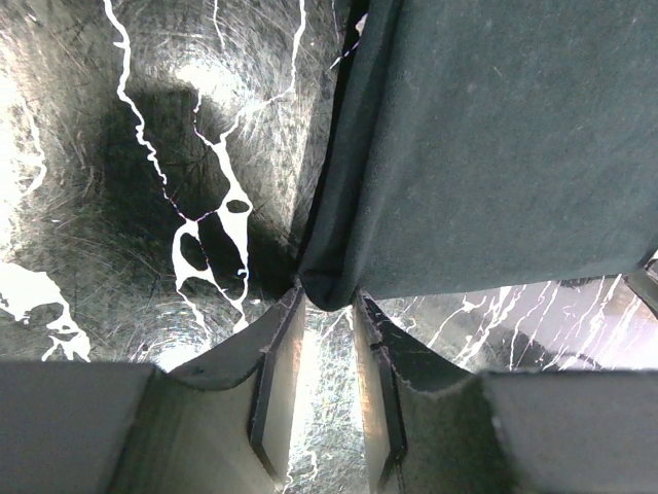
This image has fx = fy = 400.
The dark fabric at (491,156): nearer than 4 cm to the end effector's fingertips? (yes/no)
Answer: No.
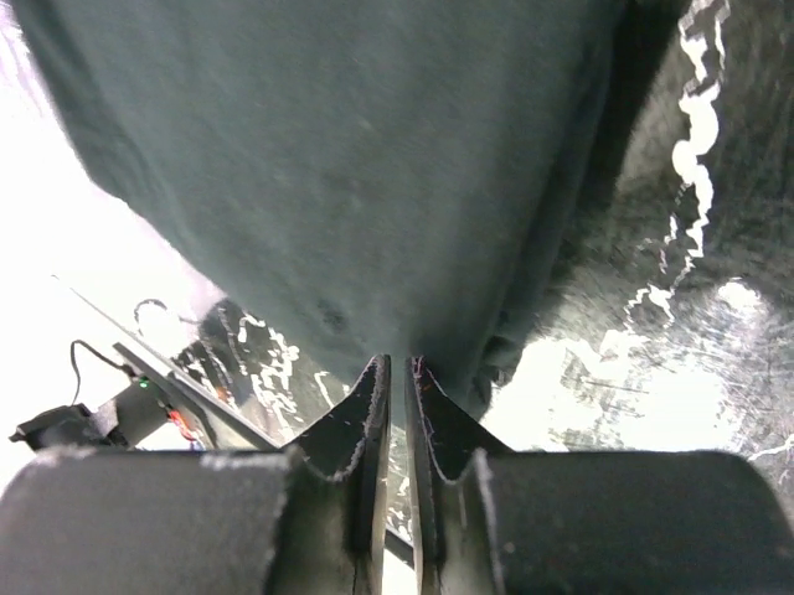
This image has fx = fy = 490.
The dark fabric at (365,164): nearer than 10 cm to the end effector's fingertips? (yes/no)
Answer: Yes.
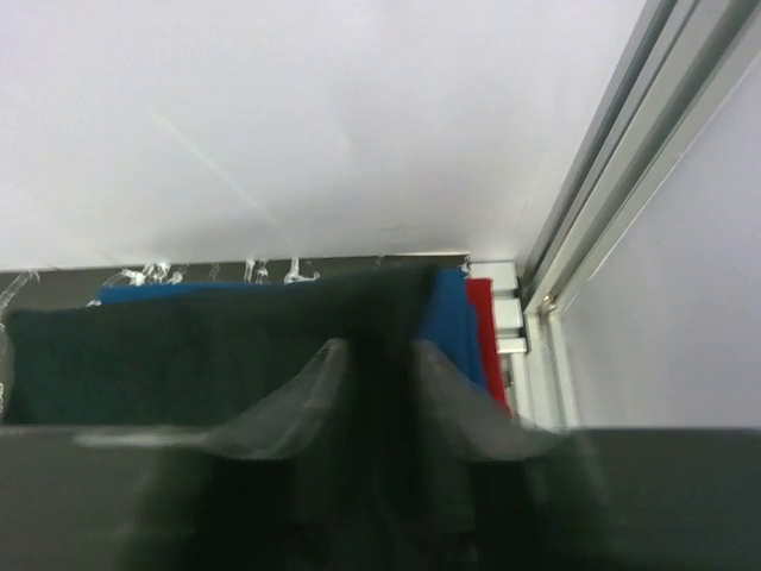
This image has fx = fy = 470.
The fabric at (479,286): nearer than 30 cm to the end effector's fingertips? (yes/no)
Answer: Yes.
